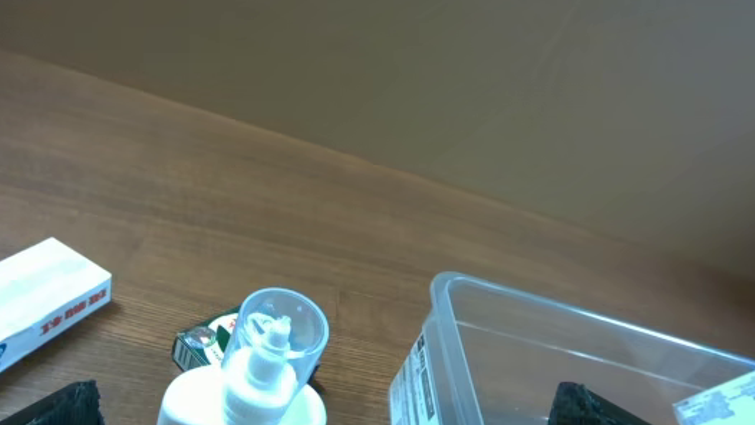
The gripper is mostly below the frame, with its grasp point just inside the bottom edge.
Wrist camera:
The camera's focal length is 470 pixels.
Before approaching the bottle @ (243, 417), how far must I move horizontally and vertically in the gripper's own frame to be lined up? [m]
0.028 left / 0.047 down
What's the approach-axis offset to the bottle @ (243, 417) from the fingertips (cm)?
4.1
